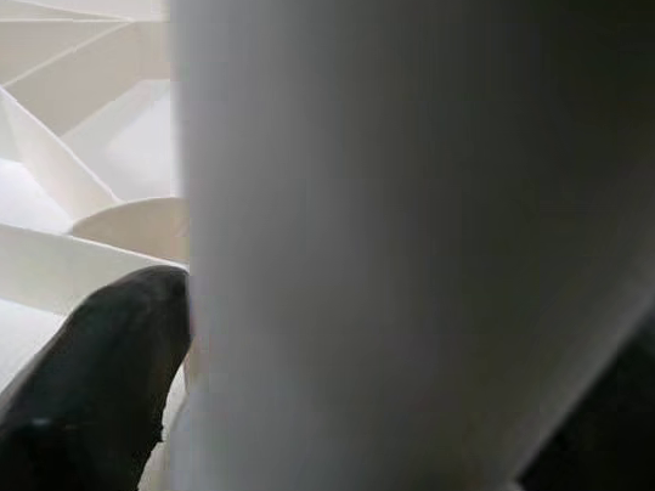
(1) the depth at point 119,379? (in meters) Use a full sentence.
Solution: Measured from the camera, point 119,379 is 0.062 m away.
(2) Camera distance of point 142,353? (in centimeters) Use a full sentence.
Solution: From the lens, point 142,353 is about 6.7 cm away.
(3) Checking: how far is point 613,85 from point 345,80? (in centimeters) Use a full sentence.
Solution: The Euclidean distance from point 613,85 to point 345,80 measures 2.6 cm.
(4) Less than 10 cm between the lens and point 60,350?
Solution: Yes.
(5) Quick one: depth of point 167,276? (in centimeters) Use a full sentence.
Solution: Measured from the camera, point 167,276 is 8.1 cm away.
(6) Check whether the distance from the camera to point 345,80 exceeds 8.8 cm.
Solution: No.
